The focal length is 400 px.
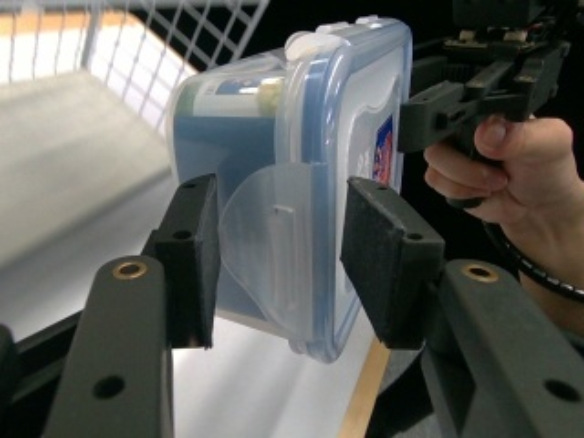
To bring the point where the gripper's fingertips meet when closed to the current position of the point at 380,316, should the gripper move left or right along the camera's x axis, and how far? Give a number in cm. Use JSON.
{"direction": "right", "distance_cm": 2.0}

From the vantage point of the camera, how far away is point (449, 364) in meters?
0.076

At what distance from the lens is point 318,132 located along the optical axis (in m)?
0.103

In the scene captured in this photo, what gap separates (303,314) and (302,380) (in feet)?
0.752

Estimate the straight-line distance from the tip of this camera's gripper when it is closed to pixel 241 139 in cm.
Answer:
2.9

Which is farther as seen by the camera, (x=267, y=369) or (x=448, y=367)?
(x=267, y=369)

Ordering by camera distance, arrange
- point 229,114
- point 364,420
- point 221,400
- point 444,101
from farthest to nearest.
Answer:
point 364,420
point 221,400
point 444,101
point 229,114

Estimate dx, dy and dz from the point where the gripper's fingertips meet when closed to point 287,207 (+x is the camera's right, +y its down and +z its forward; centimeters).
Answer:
(-0.1, -0.5, 0.1)

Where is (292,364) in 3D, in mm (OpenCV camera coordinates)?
(0, 124, 339)

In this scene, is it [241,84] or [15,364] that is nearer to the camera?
[15,364]

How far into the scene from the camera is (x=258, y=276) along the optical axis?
136 mm

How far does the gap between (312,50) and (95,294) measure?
8.4 centimetres

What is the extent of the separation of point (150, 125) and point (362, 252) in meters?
0.376

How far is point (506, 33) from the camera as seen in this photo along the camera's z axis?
0.225 m

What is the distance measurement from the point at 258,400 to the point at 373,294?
24.4cm

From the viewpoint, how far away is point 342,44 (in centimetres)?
10.9

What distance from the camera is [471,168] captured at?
256 mm

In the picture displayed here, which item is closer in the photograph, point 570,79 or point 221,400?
point 221,400

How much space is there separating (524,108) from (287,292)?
148mm

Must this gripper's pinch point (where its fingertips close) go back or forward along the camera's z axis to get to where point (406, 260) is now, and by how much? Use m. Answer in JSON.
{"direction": "back", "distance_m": 0.033}

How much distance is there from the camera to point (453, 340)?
74mm

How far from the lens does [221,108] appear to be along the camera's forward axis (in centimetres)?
11.4

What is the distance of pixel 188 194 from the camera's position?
98mm

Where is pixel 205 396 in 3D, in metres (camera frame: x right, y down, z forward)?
(-0.062, 0.127, 0.278)

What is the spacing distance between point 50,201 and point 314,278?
26.1 cm

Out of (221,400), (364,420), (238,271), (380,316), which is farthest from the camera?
(364,420)

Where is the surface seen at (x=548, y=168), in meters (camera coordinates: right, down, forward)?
(0.147, -0.029, 0.242)
